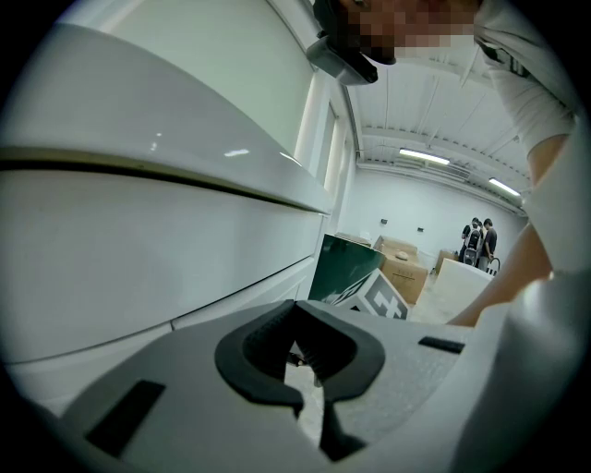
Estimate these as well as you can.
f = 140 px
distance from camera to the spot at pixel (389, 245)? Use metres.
1.89
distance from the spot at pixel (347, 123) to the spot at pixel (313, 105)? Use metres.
1.58
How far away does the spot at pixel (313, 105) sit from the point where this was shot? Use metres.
1.18
